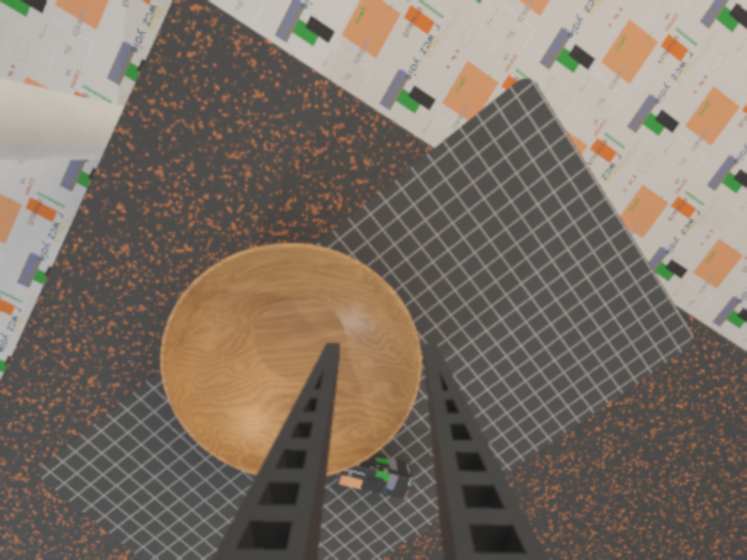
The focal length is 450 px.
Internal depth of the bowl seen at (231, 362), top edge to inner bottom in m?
approximately 0.050 m
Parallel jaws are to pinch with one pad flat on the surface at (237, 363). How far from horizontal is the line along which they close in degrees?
approximately 56 deg
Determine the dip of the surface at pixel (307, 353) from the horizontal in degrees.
approximately 0 deg
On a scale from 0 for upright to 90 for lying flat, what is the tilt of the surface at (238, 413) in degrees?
approximately 47 deg
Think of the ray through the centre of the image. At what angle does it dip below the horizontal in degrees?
approximately 74 deg
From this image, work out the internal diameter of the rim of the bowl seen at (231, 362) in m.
approximately 0.161 m
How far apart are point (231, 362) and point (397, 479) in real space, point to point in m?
approximately 0.156 m
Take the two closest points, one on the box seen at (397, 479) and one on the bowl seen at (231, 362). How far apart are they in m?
approximately 0.027 m
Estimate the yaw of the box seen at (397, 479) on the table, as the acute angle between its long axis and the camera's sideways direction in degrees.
approximately 18 deg
